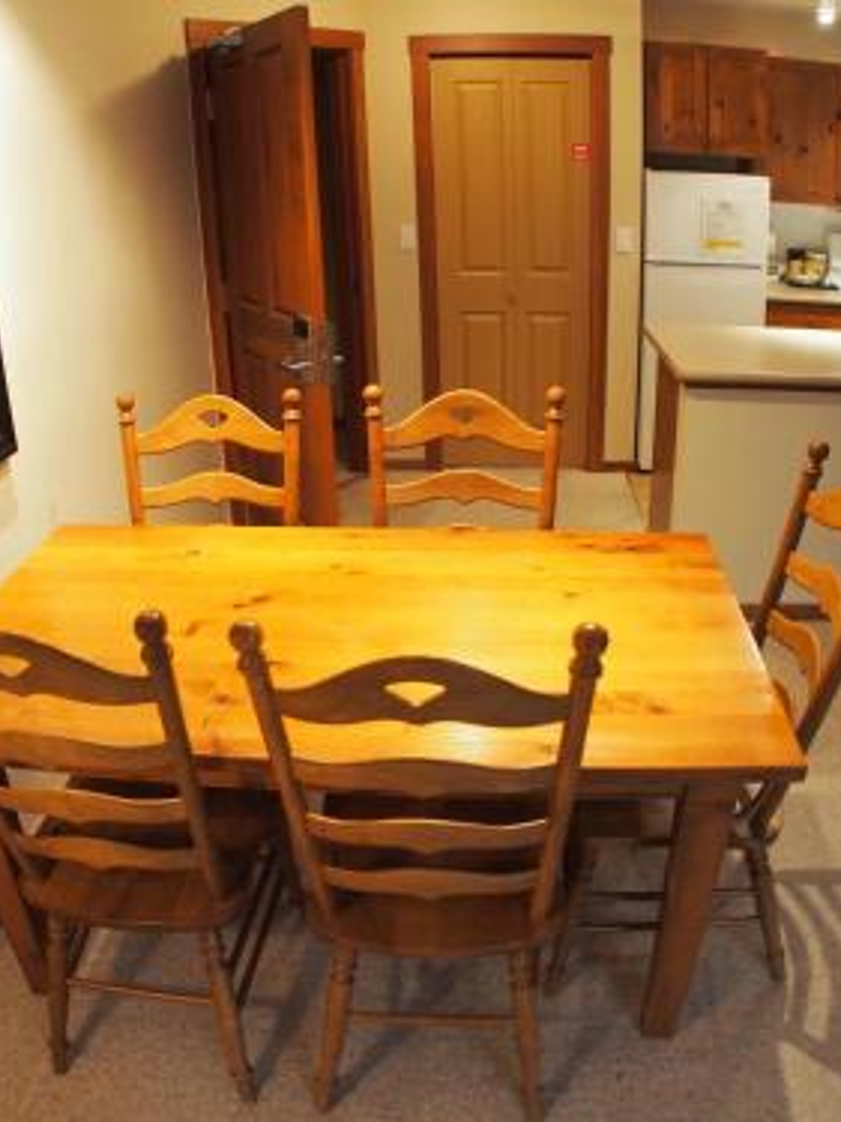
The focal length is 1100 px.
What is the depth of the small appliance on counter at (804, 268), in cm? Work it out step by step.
Edge pixels: (780, 270), (829, 270)
True size ≈ 25.0 cm
Size in pixels = 829 - 780 = 49 px
Distance from the camera = focal length · true size / size in pixels = 1100 · 25.0 / 49 = 561.2 cm
